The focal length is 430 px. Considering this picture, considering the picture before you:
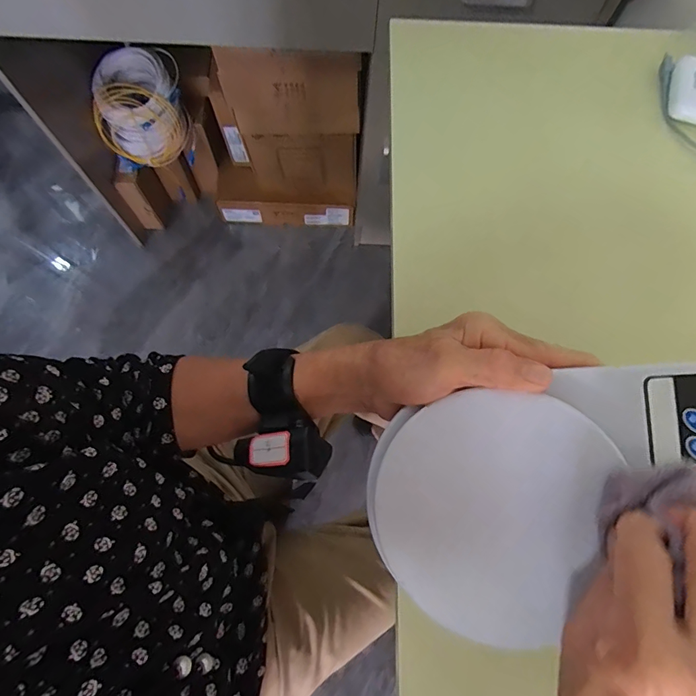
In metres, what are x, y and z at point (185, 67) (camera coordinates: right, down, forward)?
(-0.352, -0.610, 0.937)

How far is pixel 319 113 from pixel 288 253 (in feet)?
1.400

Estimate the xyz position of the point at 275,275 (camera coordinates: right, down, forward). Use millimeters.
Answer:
(-203, -205, 1211)

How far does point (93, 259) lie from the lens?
1.350 m

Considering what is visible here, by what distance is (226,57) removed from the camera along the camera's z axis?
2.399ft

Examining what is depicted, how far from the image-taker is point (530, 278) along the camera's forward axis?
359 millimetres

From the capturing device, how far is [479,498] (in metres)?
0.249

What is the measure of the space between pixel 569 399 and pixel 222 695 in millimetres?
280

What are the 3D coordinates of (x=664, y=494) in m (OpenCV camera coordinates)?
(0.159, 0.073, 0.216)

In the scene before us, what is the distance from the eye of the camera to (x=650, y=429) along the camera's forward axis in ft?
0.795

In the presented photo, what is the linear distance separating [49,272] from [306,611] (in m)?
1.216

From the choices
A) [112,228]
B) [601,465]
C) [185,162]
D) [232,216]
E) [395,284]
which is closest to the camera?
[601,465]

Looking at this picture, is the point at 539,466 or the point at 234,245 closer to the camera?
the point at 539,466

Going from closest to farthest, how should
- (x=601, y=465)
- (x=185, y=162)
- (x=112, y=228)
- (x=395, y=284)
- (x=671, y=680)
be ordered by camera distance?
(x=671, y=680) < (x=601, y=465) < (x=395, y=284) < (x=185, y=162) < (x=112, y=228)

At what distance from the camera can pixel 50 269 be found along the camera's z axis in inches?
48.80

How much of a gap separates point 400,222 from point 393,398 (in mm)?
172

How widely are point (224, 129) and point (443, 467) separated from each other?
1048 mm

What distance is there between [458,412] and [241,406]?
0.536ft

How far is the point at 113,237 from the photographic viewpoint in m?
1.336

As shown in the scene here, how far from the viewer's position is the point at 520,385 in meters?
0.245

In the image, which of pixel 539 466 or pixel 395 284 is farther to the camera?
pixel 395 284

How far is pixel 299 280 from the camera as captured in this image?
122.1cm

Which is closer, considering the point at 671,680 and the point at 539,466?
the point at 671,680
